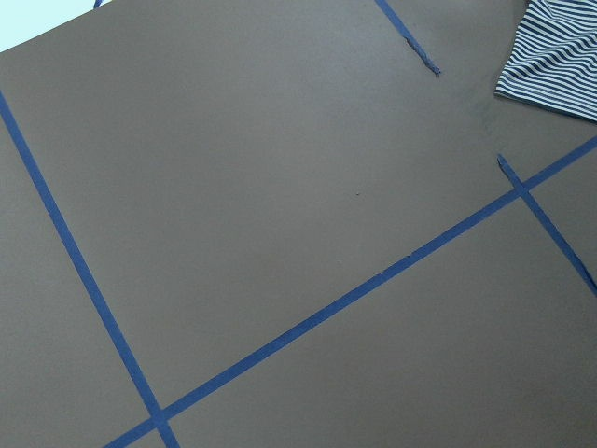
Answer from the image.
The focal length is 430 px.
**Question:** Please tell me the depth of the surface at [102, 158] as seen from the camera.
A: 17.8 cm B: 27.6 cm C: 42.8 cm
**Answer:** C: 42.8 cm

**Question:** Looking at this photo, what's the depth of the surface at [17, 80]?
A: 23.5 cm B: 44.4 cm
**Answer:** B: 44.4 cm

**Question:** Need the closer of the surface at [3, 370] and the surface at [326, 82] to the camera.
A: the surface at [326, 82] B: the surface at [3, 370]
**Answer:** B: the surface at [3, 370]

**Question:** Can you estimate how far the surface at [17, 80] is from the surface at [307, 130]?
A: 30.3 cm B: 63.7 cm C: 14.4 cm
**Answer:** A: 30.3 cm

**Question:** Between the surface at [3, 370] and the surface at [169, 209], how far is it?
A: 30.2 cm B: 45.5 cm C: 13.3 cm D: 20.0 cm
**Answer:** D: 20.0 cm

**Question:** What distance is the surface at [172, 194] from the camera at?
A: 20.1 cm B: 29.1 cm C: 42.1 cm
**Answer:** C: 42.1 cm

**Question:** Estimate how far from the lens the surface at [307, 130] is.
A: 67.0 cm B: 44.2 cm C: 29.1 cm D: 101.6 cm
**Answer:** B: 44.2 cm

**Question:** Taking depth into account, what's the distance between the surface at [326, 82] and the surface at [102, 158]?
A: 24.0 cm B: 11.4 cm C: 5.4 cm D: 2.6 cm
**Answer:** A: 24.0 cm

